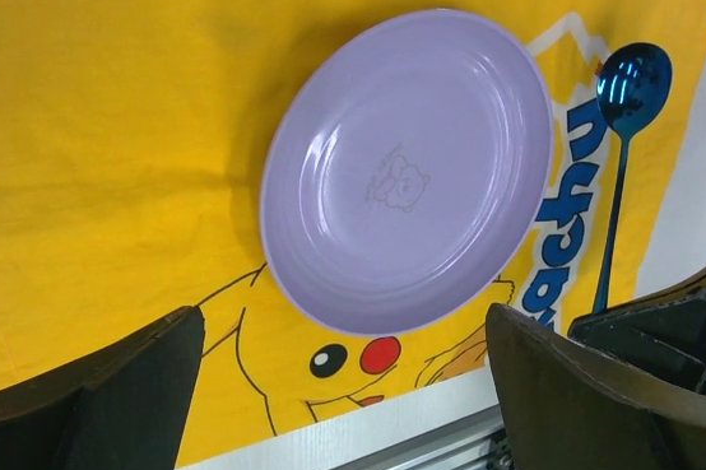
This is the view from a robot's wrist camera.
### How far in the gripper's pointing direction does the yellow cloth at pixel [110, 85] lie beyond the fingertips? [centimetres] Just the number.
11.9

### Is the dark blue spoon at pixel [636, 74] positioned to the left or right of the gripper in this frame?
right

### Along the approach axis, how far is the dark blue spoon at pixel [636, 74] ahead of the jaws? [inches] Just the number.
8.9

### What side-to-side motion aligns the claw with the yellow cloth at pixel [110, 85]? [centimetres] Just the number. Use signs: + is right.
-10.6

